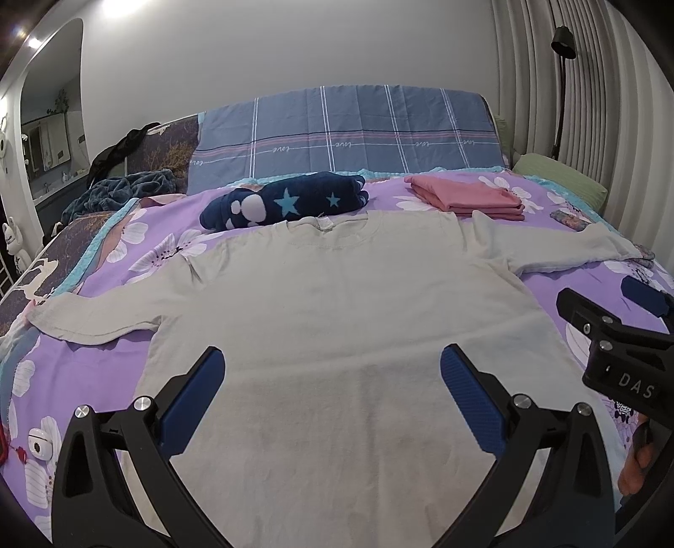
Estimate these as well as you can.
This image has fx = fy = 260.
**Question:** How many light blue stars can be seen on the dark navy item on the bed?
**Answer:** Two light blue stars can be seen on it.

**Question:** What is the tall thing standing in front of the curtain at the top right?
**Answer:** It is a black floor lamp.

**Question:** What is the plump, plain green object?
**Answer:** It is a green cushion.

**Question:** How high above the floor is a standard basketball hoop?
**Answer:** About 3.05 metres (10 feet)

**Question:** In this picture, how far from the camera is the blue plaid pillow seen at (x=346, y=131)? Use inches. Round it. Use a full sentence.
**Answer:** The range from the camera to the blue plaid pillow seen at (x=346, y=131) is 38 inches.

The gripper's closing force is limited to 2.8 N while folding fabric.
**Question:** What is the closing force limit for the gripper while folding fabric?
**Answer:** The closing force limit is 2.8 N.

